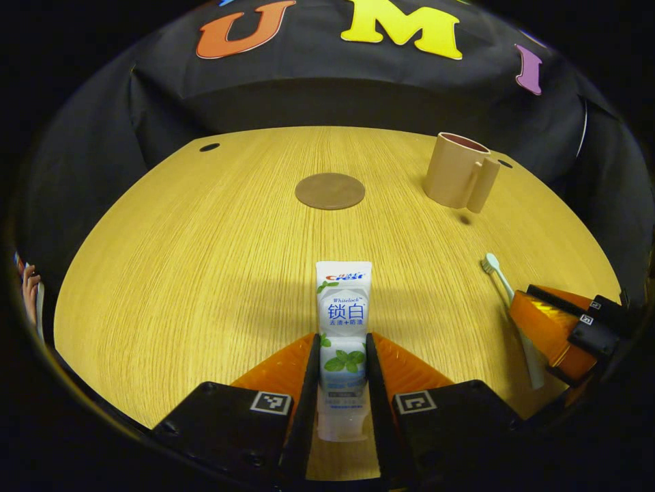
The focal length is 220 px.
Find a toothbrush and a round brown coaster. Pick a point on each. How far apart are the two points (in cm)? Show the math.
Toothbrush: pixel (488, 264), depth ≈ 19.0 cm
Round brown coaster: pixel (327, 190), depth ≈ 27.1 cm
Offset in the image plane ≈ 19.9 cm
Depth offset = 27.1 - 19.0 = 8.1 cm
Straight-line distance = √(offset in the image plane² + depth offset²) = √(19.9² + 8.1²) = 21.5 cm
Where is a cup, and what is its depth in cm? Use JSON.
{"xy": [464, 169], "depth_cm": 20.7}
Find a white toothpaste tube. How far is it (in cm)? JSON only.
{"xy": [342, 275], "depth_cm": 14.1}
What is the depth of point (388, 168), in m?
0.33
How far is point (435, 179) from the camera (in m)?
0.24
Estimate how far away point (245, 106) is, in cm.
41.1
